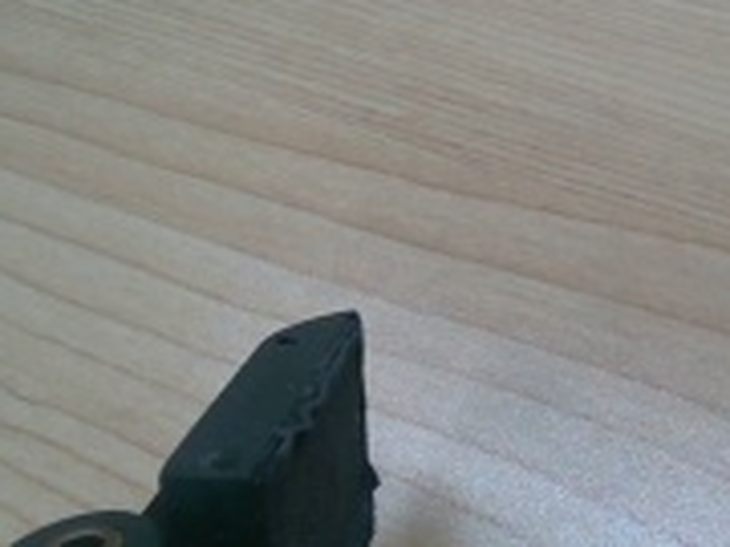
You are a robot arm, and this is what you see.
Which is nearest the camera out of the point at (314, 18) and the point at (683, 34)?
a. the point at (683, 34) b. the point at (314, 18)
a
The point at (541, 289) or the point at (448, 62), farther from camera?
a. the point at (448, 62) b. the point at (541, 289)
a
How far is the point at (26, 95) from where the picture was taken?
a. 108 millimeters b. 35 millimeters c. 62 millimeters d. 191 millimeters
d
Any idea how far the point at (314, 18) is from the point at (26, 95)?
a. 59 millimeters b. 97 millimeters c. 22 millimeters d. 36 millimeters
a
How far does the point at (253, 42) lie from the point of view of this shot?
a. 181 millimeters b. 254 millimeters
a
